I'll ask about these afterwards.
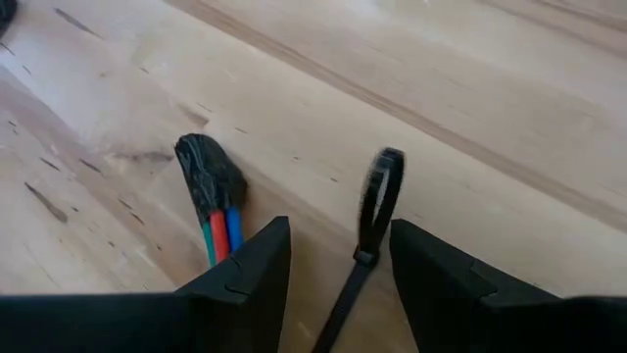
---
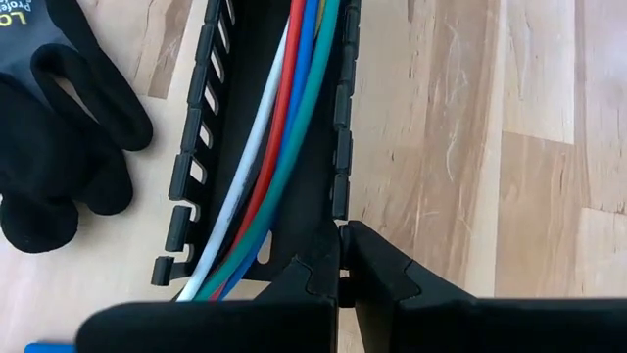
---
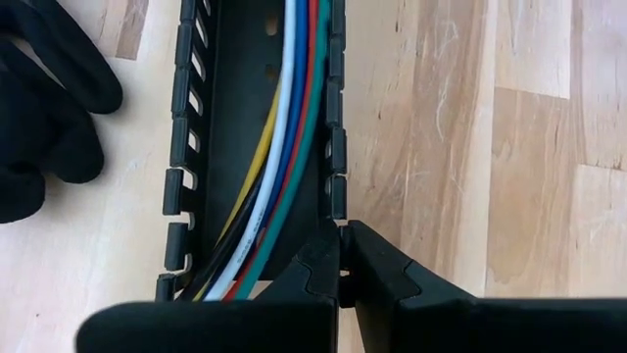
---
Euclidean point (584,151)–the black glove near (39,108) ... 25.7 cm
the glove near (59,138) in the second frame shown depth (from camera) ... 13.1 cm
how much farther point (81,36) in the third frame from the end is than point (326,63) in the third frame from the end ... 4.2 cm
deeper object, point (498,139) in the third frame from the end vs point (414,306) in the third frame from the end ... point (498,139) in the third frame from the end
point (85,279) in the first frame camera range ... 12.2 cm
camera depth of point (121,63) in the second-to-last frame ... 15.9 cm
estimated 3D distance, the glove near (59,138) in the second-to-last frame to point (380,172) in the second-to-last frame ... 14.5 cm
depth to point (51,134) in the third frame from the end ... 15.7 cm
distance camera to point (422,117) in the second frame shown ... 17.1 cm
